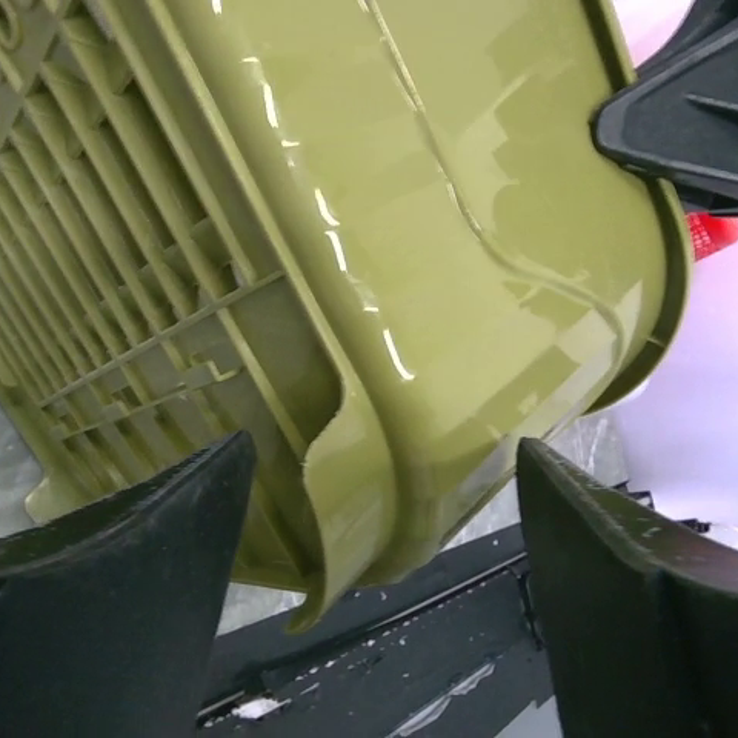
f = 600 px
Prompt: So is the olive container @ [440, 231] left of the fingers, or right of them?
Response: Right.

Prompt: Ignoring left-right and up-down, how far ahead of the fingers along the gripper's axis is the olive container @ [440, 231]? Roughly is fine.
Response: Approximately 3 centimetres.

